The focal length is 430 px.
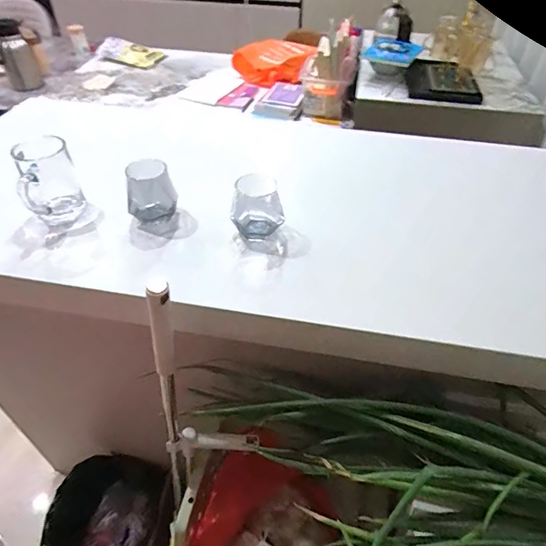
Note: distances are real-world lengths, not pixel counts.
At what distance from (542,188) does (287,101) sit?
111.9cm

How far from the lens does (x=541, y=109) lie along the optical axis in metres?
1.40

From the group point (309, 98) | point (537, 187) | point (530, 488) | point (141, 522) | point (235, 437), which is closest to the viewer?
point (530, 488)

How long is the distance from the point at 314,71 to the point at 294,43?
25.09 inches

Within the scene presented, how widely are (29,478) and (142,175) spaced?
1.36 metres

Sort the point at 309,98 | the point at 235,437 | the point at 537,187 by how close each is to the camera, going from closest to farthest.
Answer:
the point at 235,437 < the point at 537,187 < the point at 309,98

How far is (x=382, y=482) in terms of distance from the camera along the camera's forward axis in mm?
592

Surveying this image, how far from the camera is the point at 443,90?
58.31 inches

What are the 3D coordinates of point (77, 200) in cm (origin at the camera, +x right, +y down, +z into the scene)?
(-35.7, -13.3, 77.8)

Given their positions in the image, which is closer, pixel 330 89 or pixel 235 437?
pixel 235 437

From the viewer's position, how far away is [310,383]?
762 millimetres

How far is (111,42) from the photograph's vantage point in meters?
2.08

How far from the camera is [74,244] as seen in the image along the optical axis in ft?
2.35

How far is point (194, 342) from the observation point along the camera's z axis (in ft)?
2.28

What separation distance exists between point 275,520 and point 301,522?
5.3 cm

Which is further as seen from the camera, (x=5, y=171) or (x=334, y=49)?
(x=334, y=49)

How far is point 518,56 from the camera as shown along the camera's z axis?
71.18 inches

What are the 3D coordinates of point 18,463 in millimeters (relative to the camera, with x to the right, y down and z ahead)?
(-920, 691, 1542)

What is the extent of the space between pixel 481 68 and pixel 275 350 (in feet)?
4.42

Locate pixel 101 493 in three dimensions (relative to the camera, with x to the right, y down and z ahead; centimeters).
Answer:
(-48.0, 61.5, 119.2)

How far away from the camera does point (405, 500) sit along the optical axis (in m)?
0.57

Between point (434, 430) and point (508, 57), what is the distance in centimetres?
182.9

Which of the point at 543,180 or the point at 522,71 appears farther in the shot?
the point at 522,71
